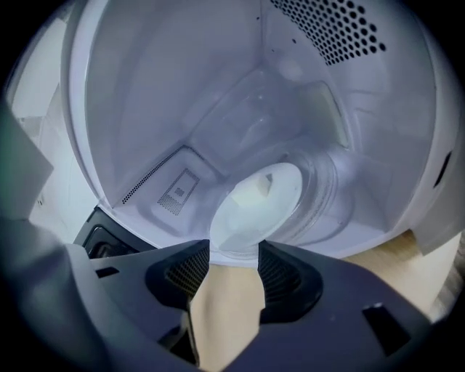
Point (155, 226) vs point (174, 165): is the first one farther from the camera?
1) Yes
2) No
2
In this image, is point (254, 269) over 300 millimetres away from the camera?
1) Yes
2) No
2
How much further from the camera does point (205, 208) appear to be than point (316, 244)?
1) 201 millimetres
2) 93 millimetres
1
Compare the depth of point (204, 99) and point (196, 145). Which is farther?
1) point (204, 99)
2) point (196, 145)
2
